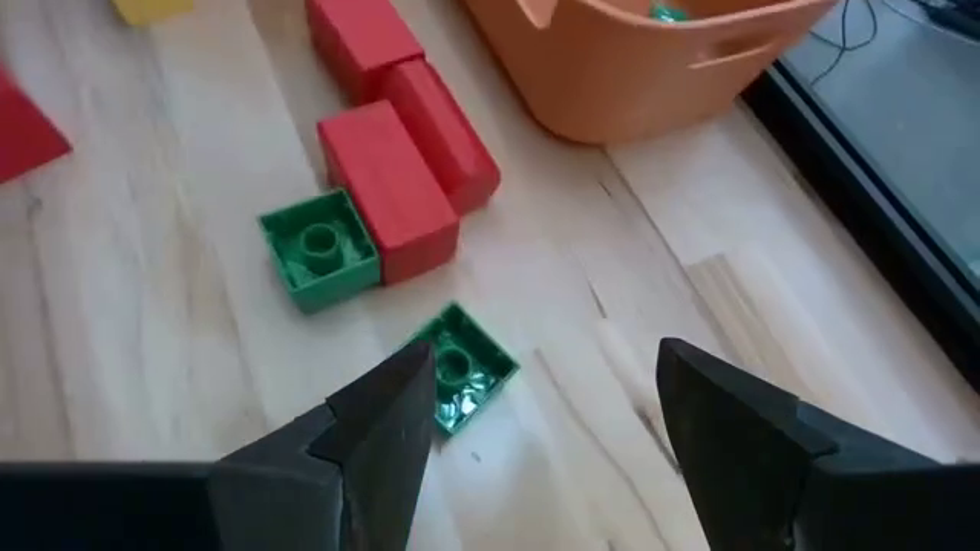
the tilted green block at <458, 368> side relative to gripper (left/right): Left
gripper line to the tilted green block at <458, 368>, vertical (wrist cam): 0.030 m down
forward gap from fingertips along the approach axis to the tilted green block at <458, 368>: 0.048 m
